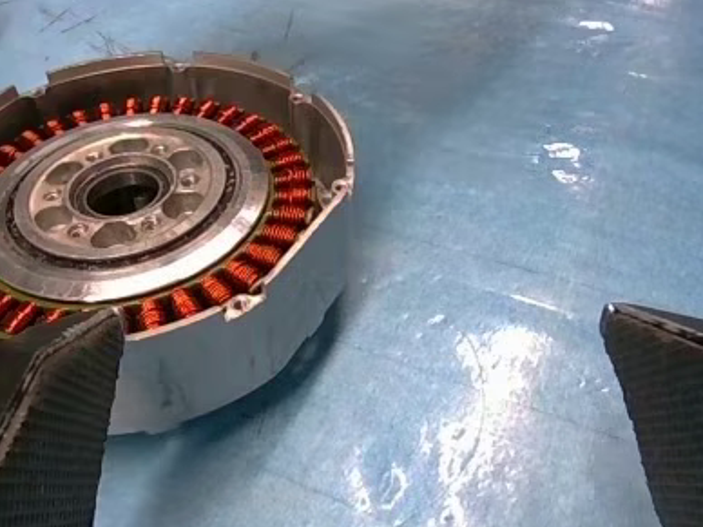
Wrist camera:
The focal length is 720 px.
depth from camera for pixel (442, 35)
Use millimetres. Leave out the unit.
255
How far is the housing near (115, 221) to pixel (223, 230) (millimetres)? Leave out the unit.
22
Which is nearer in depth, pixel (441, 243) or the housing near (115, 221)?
housing near (115, 221)
